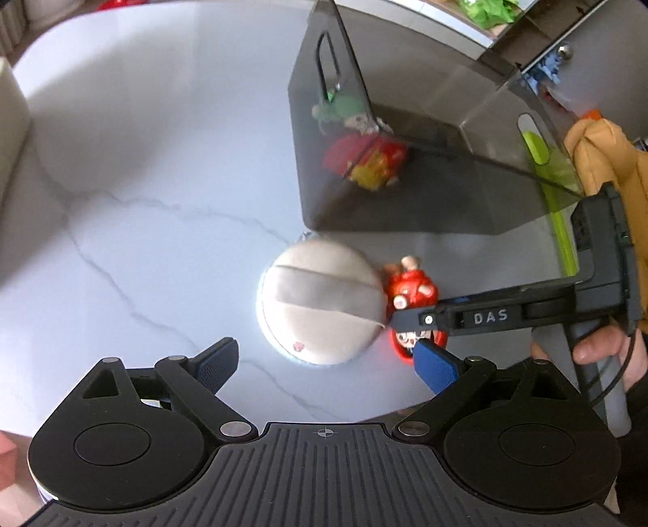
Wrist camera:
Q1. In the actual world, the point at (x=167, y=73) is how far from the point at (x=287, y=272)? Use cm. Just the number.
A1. 30.0

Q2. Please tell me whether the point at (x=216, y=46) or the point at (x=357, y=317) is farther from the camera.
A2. point at (x=216, y=46)

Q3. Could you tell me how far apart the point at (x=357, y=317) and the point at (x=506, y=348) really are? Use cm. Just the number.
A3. 25.0

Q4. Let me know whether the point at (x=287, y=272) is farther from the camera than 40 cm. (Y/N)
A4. N

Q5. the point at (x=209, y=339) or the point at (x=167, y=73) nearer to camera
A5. point at (x=209, y=339)

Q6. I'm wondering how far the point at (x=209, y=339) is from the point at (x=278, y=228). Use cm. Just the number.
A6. 11.8

